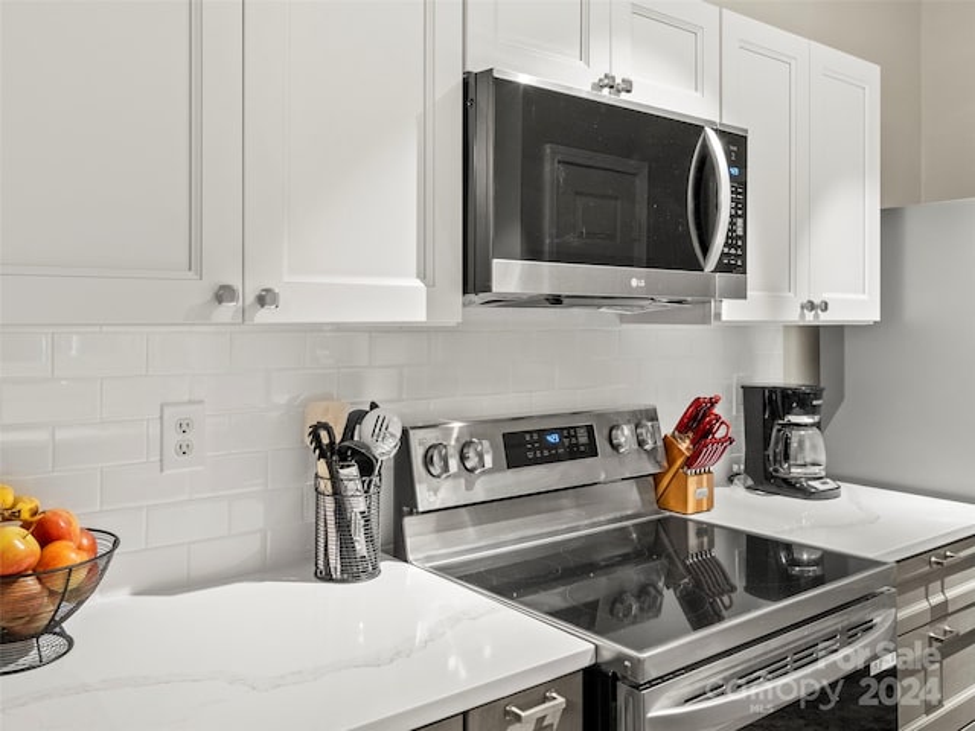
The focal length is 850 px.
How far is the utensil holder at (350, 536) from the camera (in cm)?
158.2
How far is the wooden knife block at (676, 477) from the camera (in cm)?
218.8
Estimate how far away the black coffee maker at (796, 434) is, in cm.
240.6
